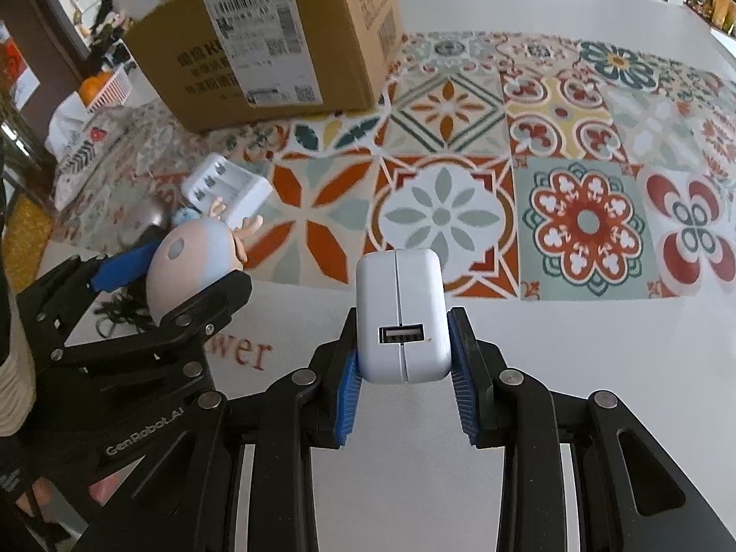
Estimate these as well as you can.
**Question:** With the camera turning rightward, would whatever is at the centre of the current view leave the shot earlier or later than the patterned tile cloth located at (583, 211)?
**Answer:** Earlier.

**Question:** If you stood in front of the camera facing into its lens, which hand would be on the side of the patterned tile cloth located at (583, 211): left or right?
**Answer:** Left.

